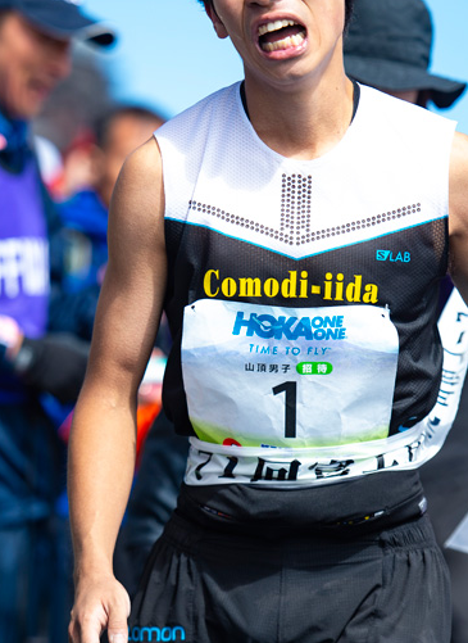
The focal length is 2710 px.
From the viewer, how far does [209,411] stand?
453cm

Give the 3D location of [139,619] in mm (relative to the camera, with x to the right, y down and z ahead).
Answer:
(-164, 513, 4678)

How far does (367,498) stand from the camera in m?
4.49

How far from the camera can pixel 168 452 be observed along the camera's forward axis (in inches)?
231

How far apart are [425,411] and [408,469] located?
0.10 metres

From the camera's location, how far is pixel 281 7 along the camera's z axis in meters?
4.29

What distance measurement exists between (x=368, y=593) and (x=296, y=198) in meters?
0.66

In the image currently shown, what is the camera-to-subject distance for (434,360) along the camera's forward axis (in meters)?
4.69

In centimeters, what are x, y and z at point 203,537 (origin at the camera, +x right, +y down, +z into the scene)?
(-5, 37, 463)

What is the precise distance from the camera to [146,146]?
4.60 meters

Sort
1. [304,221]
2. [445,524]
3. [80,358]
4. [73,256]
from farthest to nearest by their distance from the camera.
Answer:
[73,256] → [80,358] → [445,524] → [304,221]

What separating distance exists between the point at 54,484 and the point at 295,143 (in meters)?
3.50

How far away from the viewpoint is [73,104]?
24.0 m

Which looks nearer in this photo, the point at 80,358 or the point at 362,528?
the point at 362,528

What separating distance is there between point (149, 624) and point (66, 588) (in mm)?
3608

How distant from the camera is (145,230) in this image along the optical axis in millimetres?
4516

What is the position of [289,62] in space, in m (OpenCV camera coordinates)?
(0.09, -0.42, 4.37)

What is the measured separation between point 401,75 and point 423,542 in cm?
176

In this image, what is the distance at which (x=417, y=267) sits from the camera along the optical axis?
14.6ft

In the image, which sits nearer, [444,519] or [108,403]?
[108,403]

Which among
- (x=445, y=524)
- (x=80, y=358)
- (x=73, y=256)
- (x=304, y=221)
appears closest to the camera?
(x=304, y=221)

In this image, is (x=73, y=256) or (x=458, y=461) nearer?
(x=458, y=461)

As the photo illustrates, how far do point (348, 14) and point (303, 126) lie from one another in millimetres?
427
